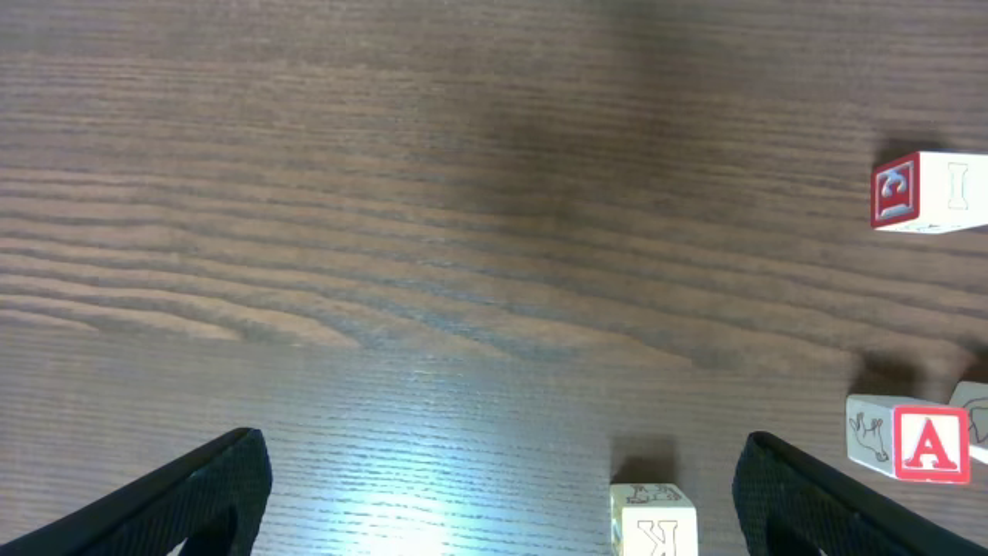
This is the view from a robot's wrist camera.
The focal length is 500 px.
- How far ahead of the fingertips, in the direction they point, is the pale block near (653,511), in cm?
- 7.0 cm
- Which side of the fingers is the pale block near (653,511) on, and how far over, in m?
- right: 0.064 m
